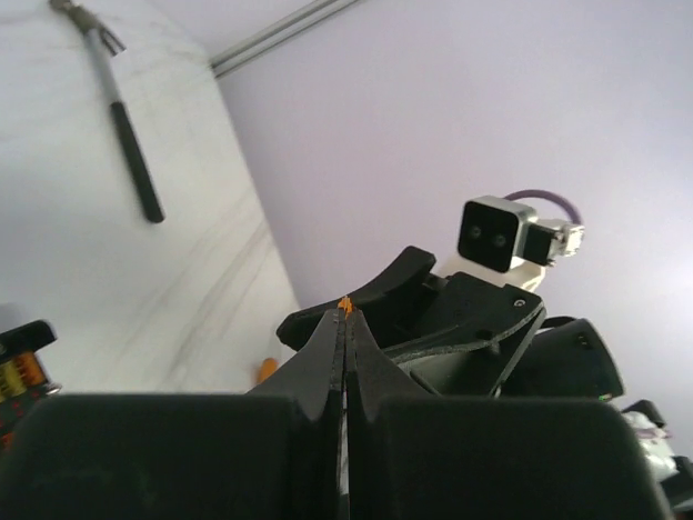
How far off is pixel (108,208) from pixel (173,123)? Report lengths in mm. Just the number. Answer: 224
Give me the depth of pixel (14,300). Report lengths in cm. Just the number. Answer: 28.6
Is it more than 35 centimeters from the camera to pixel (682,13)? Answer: yes
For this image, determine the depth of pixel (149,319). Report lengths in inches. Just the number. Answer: 15.8
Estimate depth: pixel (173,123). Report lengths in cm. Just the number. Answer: 58.3
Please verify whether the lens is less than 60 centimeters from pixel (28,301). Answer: yes
